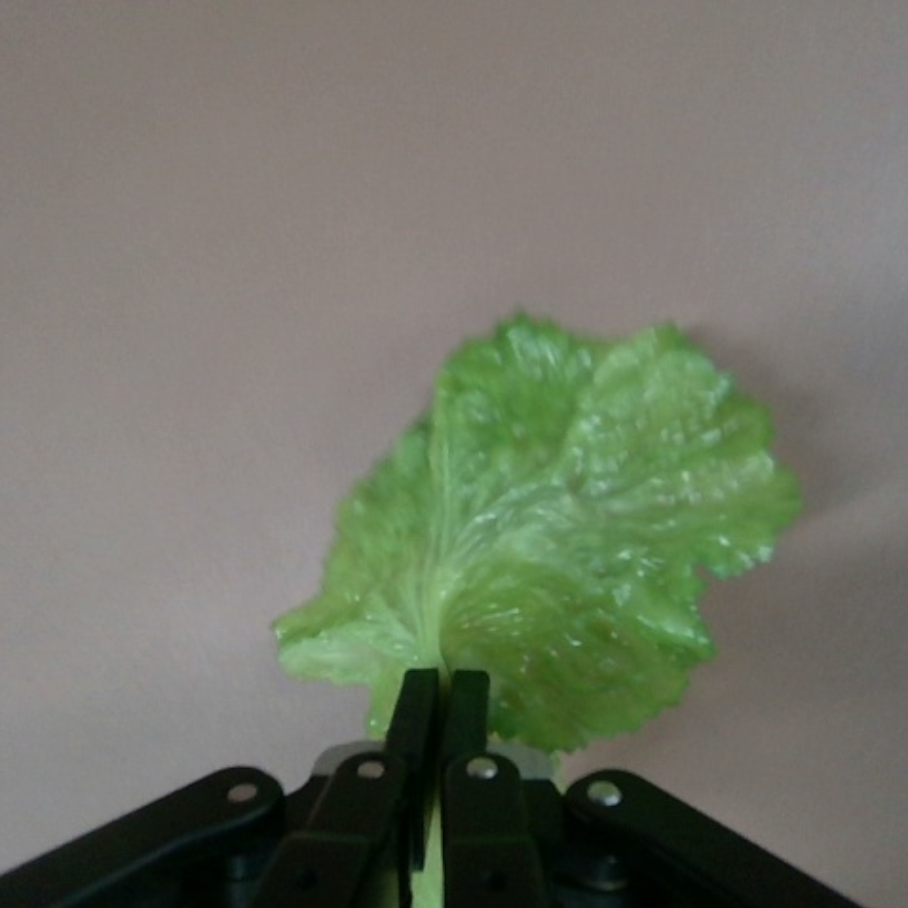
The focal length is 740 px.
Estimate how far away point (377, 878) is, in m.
0.096
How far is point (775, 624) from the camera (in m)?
0.195
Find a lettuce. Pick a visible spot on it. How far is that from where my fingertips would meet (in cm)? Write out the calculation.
Where the fingertips would meet: pixel (444, 742), depth ~ 16.4 cm
Lettuce: pixel (529, 540), depth ~ 16.7 cm
Ahead = object depth - fingertip depth = 16.7 - 16.4 = 0.3 cm
Right of the fingertips ~ 1.9 cm
Down from the fingertips ~ -4.5 cm
Distance = sqrt(ahead**2 + right**2 + down**2) = sqrt(0.3**2 + 1.9**2 + (-4.5)**2) = 4.9 cm
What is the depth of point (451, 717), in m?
0.142
